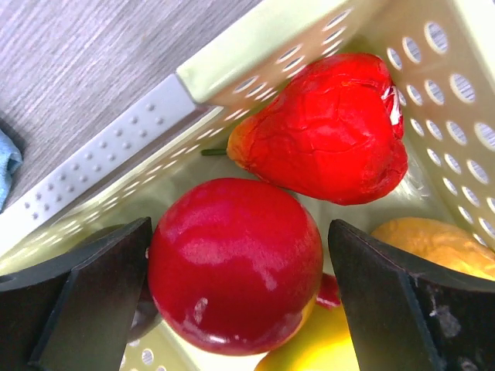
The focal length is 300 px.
Please report the distance between the fingertips and the round dark red fruit. -> About 4.4 centimeters
